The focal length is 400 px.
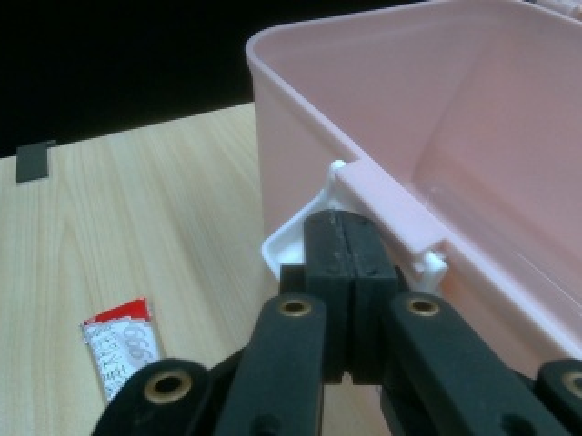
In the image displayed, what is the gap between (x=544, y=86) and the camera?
21.0 cm

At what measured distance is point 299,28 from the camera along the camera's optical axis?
0.573 ft

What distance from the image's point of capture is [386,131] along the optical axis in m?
0.243

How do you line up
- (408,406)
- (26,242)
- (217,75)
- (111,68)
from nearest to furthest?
(408,406)
(26,242)
(111,68)
(217,75)

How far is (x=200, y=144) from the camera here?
0.322 metres

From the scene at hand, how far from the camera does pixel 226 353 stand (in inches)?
7.80

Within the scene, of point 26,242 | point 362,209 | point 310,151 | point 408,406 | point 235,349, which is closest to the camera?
point 408,406

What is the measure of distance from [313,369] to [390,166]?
230 mm

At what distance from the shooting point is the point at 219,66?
0.428 meters

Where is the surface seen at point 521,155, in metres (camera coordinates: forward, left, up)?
(0.234, -0.139, 0.038)

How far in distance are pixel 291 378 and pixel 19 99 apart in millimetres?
429

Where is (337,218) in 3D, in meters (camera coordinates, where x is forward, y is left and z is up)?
(0.088, -0.010, 0.000)

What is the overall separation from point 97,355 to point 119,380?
0.068 ft

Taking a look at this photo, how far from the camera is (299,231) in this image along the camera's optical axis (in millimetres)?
95

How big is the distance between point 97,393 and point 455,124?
25.6 cm

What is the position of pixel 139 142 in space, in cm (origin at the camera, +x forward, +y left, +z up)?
(32.1, 12.3, 6.1)

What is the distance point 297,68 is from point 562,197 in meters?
0.167

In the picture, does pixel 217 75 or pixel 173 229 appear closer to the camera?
pixel 173 229

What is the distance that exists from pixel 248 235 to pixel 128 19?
0.858ft

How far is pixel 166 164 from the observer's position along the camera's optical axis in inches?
11.90

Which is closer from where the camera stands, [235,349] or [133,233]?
[235,349]

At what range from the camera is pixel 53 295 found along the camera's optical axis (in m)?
0.221

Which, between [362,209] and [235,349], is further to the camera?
[235,349]
